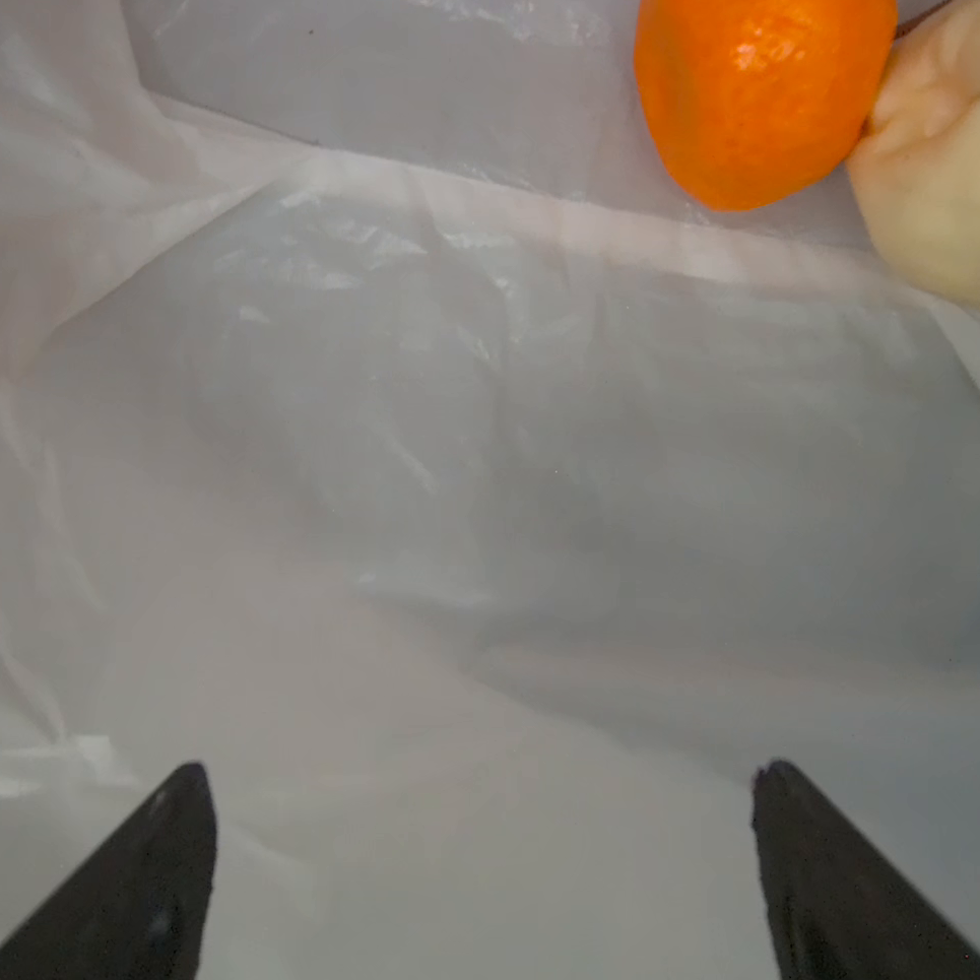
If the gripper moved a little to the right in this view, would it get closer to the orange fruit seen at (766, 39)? Yes
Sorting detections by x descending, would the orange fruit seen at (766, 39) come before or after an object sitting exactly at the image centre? Before
